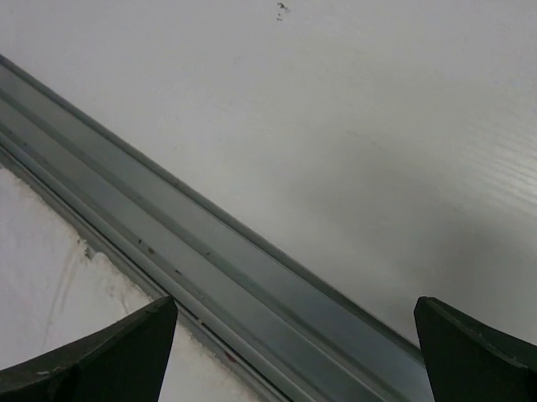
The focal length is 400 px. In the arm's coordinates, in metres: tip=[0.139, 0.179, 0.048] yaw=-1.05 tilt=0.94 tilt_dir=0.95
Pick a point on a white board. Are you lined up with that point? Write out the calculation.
White board: pixel (49, 272)
Where the gripper would land if lowered straight down: (356, 288)
Gap right in the image ≈ -0.262 m
Gap up in the image ≈ 0.000 m
Image right, in the arm's axes = (cos(yaw), sin(yaw)) = (cos(-1.05), sin(-1.05)) = (0.498, -0.867)
Image up, in the arm's axes = (-sin(yaw), cos(yaw)) = (0.867, 0.498)
Move = gap right × image right + gap up × image up = -0.262 × (0.498, -0.867) + 0.000 × (0.867, 0.498) = (-0.130, 0.227) m
Goal = tip + move = (0.139, 0.179) + (-0.130, 0.227) = (0.009, 0.406) m
Distance to move = √((-0.130)² + 0.227²) = 0.262 m
Lined up (within 0.02 m)? 0.262 ≥ 0.02, so no
